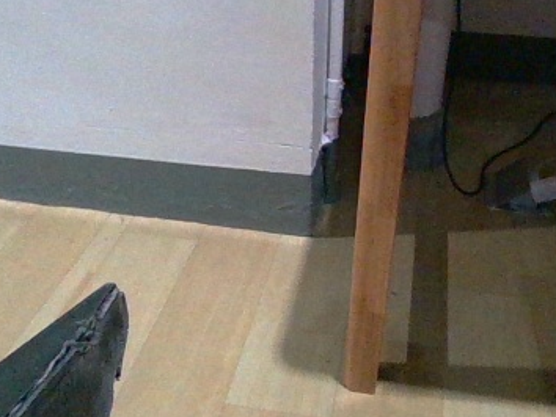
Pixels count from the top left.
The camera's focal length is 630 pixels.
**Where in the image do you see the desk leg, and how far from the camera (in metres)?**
[390, 79], 0.496 metres

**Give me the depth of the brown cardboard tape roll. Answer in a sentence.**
I can't find the brown cardboard tape roll in this picture.

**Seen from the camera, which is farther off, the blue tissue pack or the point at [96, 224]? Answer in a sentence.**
I can't spot any blue tissue pack.

